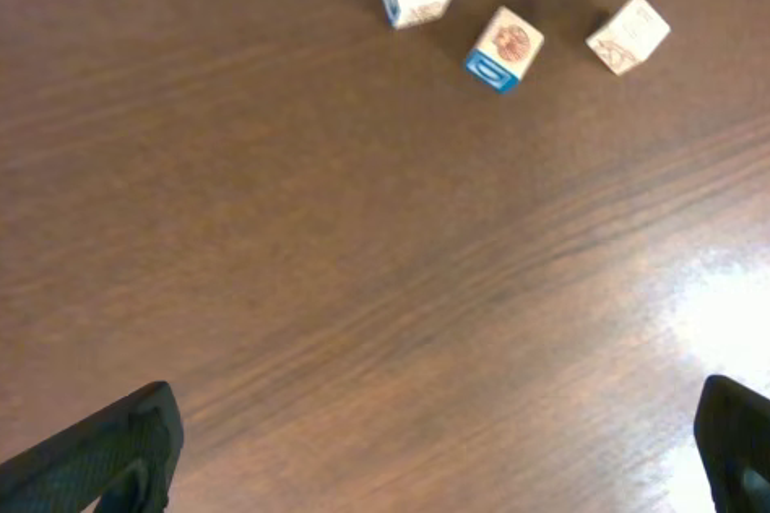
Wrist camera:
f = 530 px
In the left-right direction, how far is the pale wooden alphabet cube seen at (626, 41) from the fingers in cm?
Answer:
right 11 cm
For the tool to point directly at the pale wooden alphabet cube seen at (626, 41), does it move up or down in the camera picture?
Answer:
up
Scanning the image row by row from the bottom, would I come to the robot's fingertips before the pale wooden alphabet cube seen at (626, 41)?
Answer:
yes
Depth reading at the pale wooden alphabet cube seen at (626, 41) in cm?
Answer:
31 cm
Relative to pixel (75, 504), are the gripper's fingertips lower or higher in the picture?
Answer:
higher
